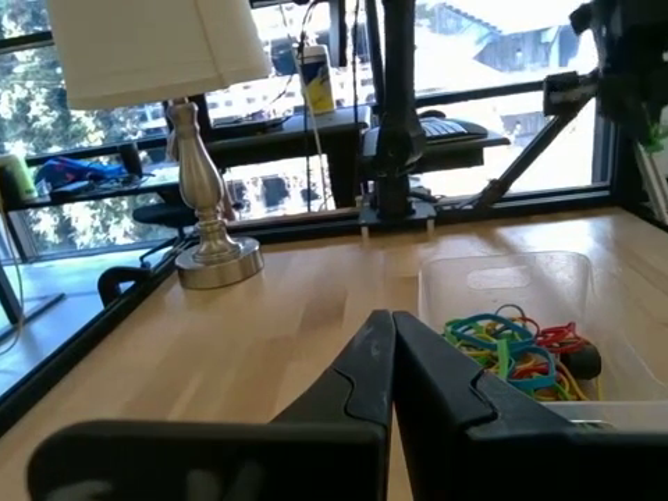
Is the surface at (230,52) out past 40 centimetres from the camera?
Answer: Yes.
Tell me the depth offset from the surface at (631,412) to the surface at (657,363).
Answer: Along the depth axis, the surface at (657,363) lies beyond the surface at (631,412) by 12.8 centimetres.
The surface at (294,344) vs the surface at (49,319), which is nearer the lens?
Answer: Of the surface at (294,344) and the surface at (49,319), the shallower in depth is the surface at (294,344).
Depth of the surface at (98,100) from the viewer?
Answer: Along the camera's viewing axis, the surface at (98,100) is 50.6 centimetres out.
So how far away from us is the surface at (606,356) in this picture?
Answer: The camera sees the surface at (606,356) at a depth of 36.9 centimetres.
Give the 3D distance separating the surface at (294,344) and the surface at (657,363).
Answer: The 3D distance between the surface at (294,344) and the surface at (657,363) comes to 31.8 centimetres.
